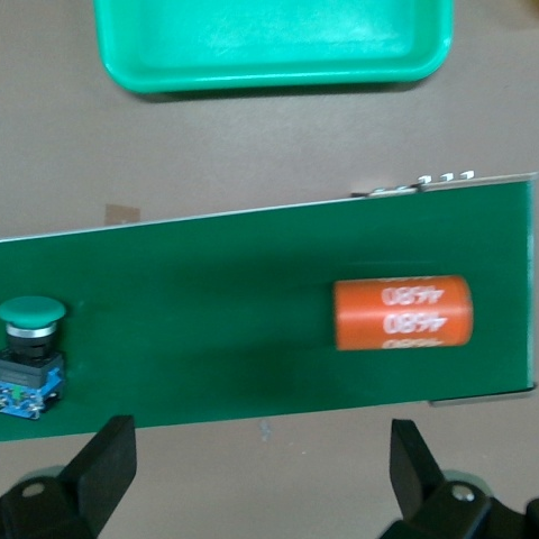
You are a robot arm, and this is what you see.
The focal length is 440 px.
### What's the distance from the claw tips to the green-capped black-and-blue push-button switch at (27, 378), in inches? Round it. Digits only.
9

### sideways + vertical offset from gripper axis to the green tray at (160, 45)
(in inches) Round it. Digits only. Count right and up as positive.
[-4, 8]

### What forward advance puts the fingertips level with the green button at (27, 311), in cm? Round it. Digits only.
13

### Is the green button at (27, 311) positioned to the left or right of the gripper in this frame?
left

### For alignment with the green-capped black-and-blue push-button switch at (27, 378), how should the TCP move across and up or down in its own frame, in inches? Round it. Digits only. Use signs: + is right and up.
[-7, -1]

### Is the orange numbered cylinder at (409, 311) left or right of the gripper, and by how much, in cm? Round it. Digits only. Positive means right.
8

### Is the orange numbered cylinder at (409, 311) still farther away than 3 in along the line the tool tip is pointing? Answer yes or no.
Yes

